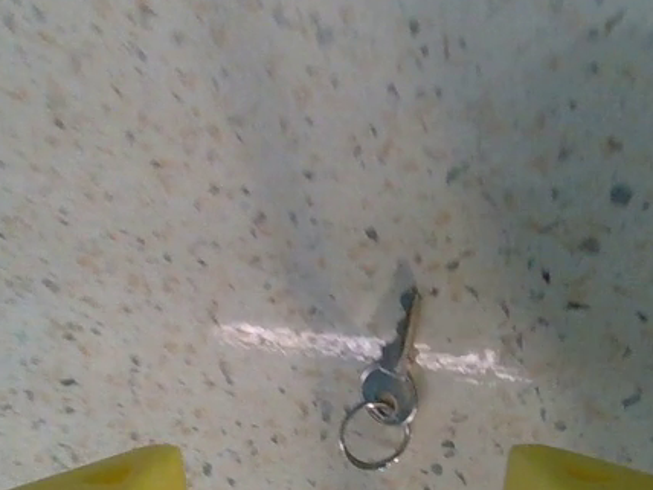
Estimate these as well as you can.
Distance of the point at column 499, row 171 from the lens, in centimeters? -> around 10.9 cm
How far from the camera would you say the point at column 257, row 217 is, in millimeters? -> around 131 mm
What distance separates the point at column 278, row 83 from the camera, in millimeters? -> around 122 mm
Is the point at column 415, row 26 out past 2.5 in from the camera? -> yes
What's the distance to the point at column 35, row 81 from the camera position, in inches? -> around 5.8 in
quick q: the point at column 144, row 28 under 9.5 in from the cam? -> yes
